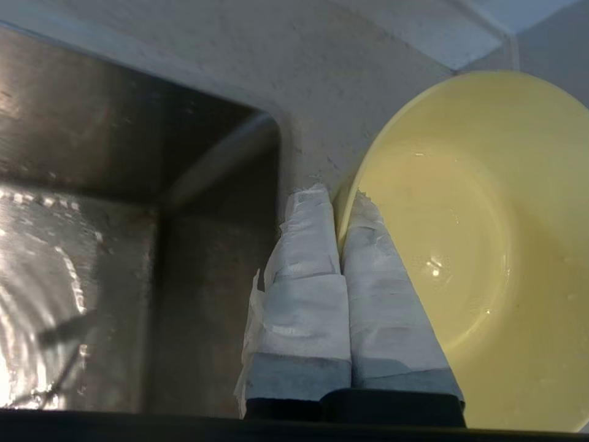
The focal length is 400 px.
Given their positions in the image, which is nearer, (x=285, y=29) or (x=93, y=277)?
(x=285, y=29)

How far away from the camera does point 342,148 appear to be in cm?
26.1

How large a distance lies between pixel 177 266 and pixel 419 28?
28.4cm

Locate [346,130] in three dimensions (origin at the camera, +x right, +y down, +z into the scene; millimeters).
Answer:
(35, -61, 266)

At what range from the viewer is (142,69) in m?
0.200

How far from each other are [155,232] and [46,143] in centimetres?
14.7

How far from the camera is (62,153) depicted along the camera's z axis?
0.293 metres

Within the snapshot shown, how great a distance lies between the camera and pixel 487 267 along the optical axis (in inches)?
8.08

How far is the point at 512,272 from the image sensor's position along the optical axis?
0.208 metres

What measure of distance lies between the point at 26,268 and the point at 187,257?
14.4cm

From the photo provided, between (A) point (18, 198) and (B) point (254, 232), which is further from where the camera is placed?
(A) point (18, 198)

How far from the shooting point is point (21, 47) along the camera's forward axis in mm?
184

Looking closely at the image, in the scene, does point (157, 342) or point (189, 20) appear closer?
point (189, 20)

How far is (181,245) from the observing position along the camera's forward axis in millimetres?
355

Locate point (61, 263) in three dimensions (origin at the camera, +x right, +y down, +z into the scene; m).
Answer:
(-0.213, 0.039, 0.360)

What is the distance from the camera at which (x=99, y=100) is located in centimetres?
22.5

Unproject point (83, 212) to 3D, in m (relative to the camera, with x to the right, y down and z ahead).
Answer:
(-0.202, -0.009, 0.377)

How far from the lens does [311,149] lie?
9.73 inches

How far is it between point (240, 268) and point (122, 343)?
19.2cm

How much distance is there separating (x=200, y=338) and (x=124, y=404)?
0.465ft

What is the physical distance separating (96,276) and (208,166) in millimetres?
173
